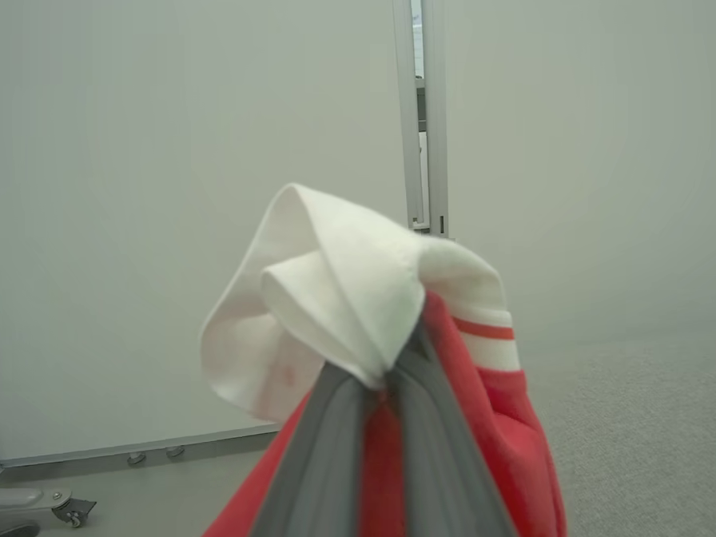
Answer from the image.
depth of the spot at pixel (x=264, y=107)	69.4 centimetres
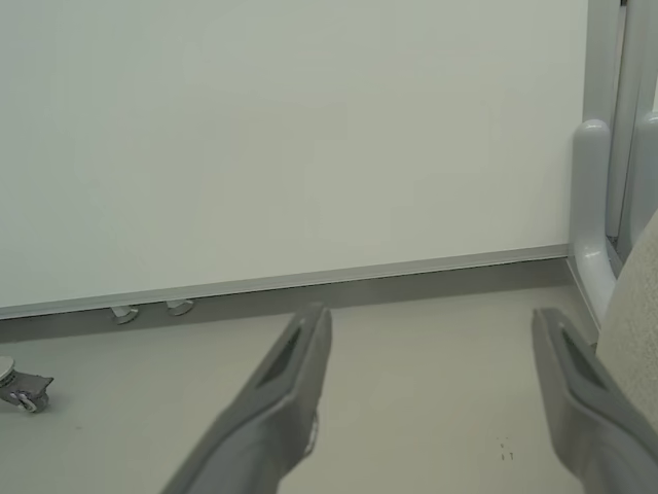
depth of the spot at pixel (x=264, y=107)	57.1 centimetres
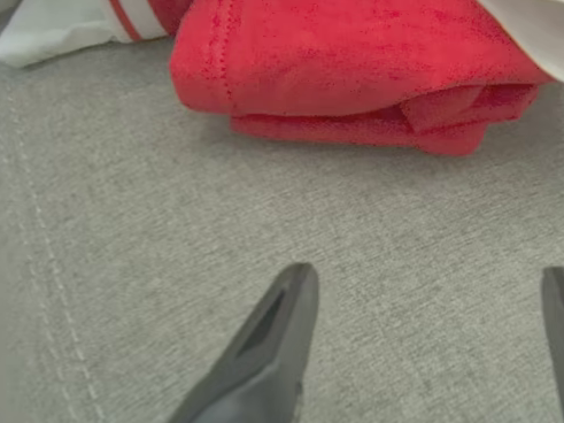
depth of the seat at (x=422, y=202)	16.9 centimetres
